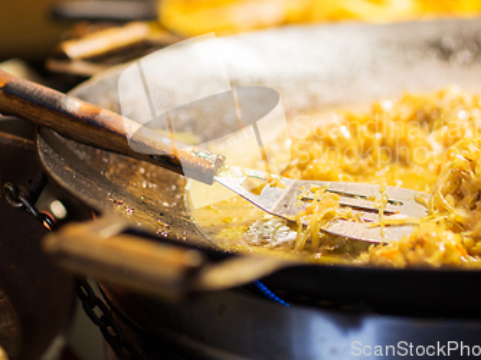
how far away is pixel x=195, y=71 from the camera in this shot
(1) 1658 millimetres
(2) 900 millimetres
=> (2)
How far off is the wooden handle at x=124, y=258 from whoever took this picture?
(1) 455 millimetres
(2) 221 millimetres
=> (1)
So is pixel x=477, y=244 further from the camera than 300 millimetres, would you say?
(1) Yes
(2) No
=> (1)
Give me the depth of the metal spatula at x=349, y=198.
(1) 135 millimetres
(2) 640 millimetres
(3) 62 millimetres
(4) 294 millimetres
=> (2)
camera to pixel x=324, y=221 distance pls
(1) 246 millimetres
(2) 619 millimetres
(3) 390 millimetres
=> (2)
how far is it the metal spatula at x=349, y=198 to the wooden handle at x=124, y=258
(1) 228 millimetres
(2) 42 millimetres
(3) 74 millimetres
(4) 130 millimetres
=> (1)
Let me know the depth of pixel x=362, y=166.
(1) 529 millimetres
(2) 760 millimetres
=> (2)
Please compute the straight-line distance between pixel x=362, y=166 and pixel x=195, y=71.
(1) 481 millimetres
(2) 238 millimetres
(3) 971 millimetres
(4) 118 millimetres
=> (2)
